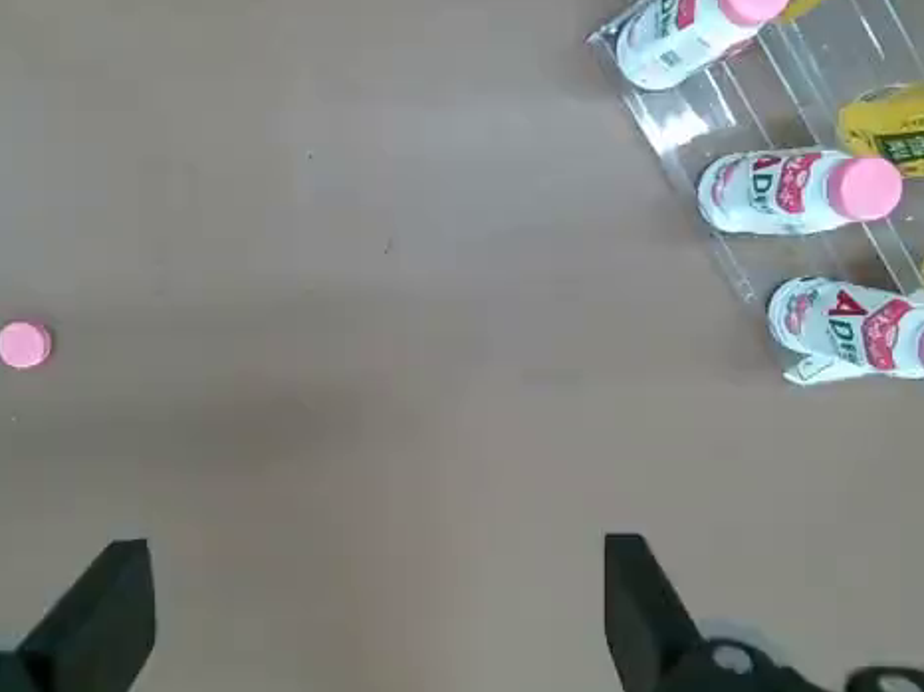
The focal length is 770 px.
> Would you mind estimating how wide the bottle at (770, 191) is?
Best guess: 5.5 centimeters.
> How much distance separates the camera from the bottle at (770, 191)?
Around 53.4 centimeters.
